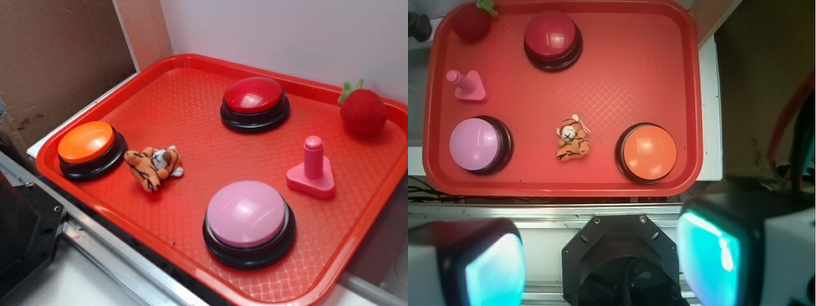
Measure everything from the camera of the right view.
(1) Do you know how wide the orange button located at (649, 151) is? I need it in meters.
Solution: 0.071 m
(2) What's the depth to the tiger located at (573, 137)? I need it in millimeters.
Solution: 283 mm
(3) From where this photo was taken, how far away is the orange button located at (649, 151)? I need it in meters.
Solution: 0.277 m
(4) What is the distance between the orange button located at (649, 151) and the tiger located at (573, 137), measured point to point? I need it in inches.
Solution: 4.0 in
